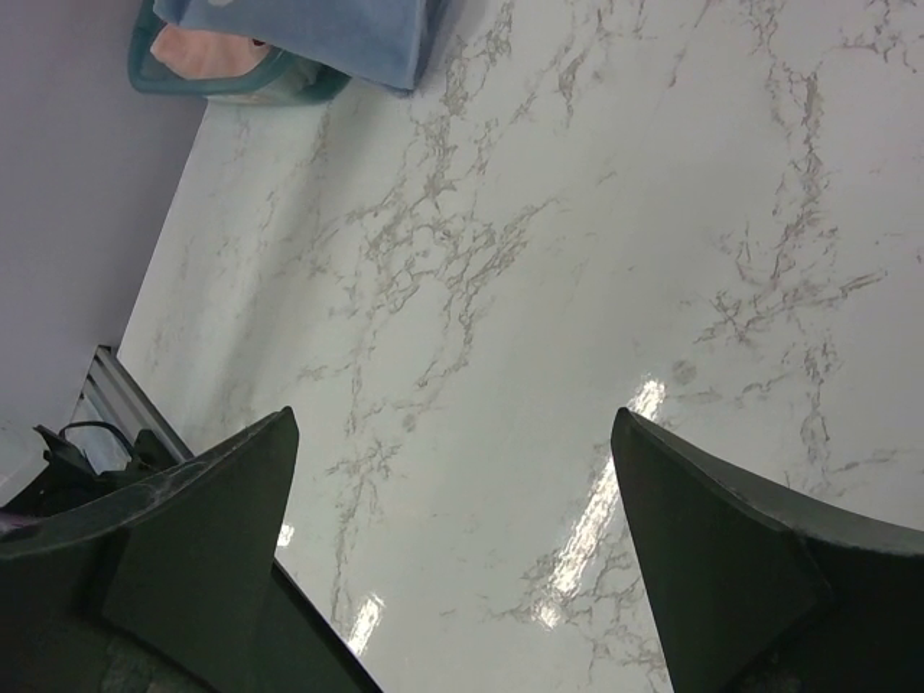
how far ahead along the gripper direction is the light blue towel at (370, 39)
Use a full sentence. The remaining forward travel before the fingers are even with the light blue towel is 15.0 inches.
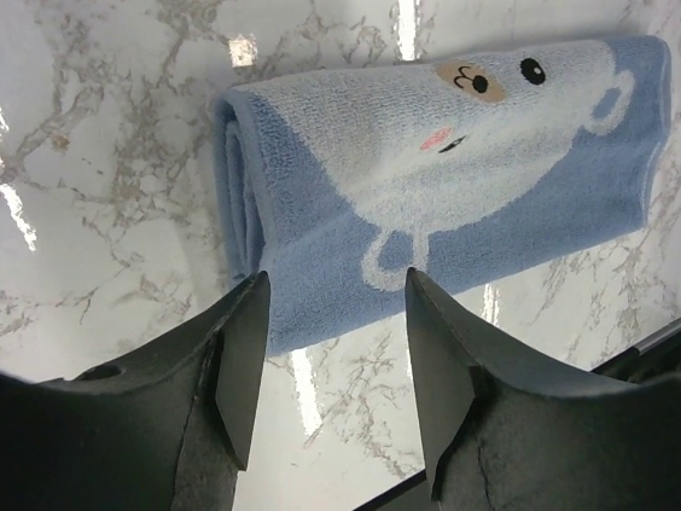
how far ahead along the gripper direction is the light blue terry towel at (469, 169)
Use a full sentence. The remaining forward travel before the fingers are even with the light blue terry towel is 3.2 inches.
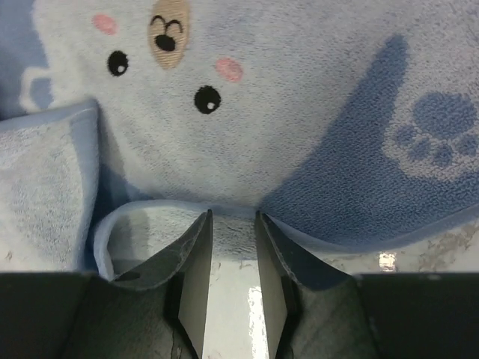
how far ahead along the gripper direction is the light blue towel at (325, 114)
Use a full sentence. The remaining forward travel before the fingers are even with the light blue towel at (325, 114) is 0.9 inches.
